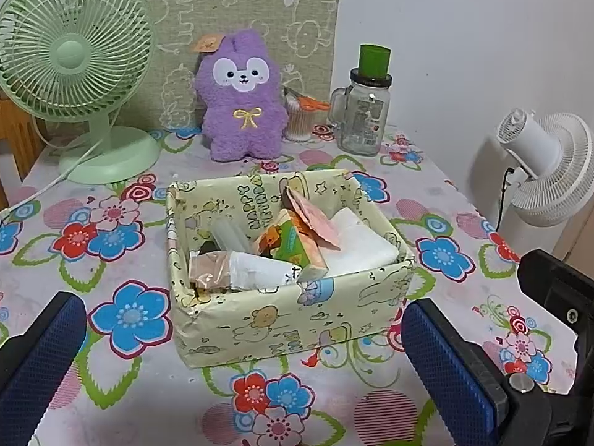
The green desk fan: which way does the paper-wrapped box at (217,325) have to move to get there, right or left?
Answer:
Left.
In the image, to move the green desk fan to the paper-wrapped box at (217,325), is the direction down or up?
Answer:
Down.
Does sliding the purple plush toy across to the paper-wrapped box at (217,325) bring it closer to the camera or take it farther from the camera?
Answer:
Closer.
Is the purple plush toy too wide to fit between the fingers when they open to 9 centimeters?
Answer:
Yes.
